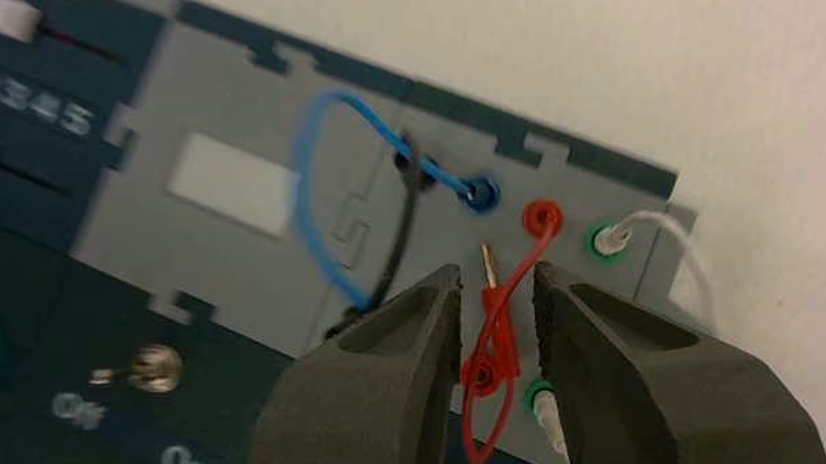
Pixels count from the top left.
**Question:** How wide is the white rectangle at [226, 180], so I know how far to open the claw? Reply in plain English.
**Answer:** Something like 25 millimeters.

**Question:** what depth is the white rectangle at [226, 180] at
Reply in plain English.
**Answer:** The white rectangle at [226, 180] sits about 215 millimeters away.

